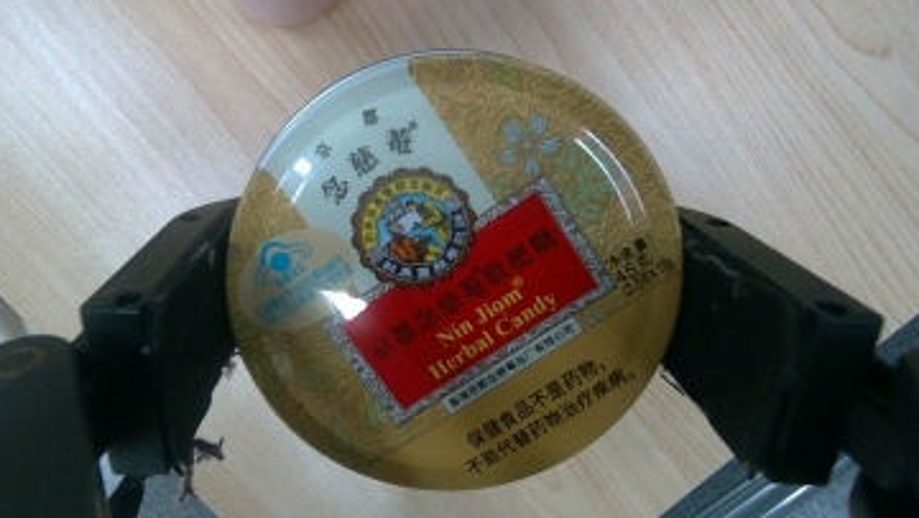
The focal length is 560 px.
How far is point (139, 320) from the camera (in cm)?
6.5
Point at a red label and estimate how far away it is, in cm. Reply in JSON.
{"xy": [427, 333], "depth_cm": 8.0}
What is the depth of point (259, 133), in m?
0.224
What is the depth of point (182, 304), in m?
0.074
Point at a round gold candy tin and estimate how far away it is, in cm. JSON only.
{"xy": [453, 269], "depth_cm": 7.8}
